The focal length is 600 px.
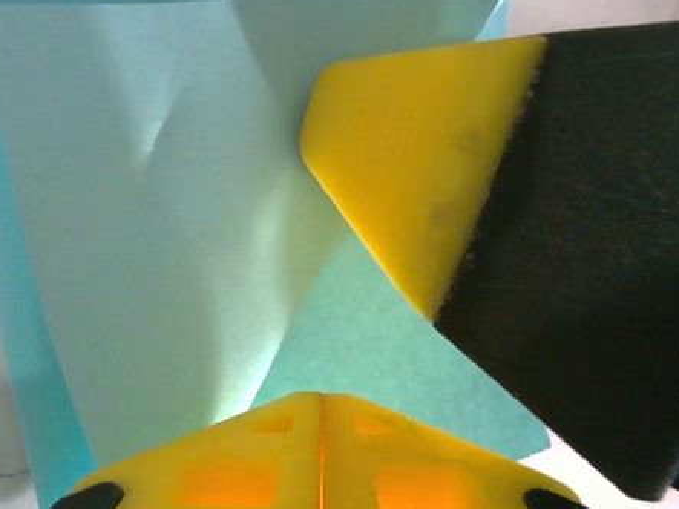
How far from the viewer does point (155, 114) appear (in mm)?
81

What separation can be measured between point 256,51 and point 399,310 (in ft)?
0.197

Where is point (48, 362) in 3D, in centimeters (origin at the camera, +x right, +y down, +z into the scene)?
(-4.1, 1.5, 8.3)

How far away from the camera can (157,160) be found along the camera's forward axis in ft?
0.274

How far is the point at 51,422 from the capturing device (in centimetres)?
8.6

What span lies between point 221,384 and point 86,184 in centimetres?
4.2

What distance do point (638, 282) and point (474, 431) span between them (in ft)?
0.311

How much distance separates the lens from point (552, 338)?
0.223 feet

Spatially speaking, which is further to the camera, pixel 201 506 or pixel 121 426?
pixel 121 426

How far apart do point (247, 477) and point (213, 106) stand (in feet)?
0.167

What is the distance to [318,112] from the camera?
9.2 cm

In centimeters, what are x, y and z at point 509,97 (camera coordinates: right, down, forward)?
(1.8, -1.7, 6.5)

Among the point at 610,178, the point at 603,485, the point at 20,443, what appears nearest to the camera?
the point at 610,178

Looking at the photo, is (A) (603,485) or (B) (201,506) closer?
(B) (201,506)

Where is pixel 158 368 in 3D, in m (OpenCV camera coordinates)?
(-0.029, 0.018, 0.094)

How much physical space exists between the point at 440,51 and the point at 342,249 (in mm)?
46

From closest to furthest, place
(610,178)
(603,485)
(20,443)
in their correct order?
(610,178) → (20,443) → (603,485)

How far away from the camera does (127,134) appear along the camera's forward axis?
0.080 m

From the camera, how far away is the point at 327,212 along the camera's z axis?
0.105 metres

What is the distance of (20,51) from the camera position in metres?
0.069

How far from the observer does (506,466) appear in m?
0.069

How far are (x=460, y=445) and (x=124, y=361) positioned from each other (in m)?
0.050
